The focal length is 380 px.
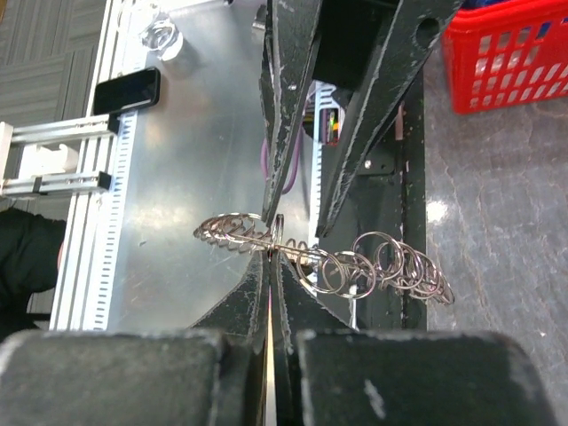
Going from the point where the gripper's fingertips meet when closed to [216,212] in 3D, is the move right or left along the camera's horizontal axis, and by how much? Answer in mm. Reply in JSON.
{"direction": "left", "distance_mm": 101}

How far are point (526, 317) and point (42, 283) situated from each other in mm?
858

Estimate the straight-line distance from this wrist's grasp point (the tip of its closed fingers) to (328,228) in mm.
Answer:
27

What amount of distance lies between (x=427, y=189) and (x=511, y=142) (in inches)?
4.68

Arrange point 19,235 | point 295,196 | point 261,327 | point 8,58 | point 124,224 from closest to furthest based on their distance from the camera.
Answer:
point 261,327
point 295,196
point 124,224
point 19,235
point 8,58

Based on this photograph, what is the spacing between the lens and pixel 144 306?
0.610 m

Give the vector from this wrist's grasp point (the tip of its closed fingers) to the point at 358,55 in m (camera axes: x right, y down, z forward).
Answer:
(0.038, -0.087, 0.019)

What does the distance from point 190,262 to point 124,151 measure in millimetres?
256

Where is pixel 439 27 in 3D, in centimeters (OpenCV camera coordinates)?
(5.1, -6.0, 12.5)

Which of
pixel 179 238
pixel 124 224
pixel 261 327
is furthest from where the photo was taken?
pixel 124 224

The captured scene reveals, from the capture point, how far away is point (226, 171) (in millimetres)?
616

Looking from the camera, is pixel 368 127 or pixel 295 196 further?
pixel 295 196

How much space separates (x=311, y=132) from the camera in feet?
1.923

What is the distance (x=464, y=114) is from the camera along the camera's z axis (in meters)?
0.521

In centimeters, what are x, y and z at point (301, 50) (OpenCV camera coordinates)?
(0.6, -5.6, 13.1)

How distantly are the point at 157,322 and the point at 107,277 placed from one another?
12.9 cm

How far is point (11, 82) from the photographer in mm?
2123

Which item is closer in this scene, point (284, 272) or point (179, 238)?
point (284, 272)

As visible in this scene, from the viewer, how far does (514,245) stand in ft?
1.541

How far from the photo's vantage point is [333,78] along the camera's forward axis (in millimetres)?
184

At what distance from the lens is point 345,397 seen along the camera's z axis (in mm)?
31

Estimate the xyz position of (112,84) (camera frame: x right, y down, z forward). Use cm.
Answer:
(-32.9, -24.6, 72.2)

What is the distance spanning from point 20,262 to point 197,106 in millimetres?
496

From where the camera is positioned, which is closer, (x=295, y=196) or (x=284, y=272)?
(x=284, y=272)

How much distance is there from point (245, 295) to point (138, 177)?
24.72 inches

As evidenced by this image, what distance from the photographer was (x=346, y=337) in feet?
0.111

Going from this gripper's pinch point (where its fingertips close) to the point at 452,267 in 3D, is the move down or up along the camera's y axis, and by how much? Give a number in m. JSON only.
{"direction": "down", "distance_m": 0.051}
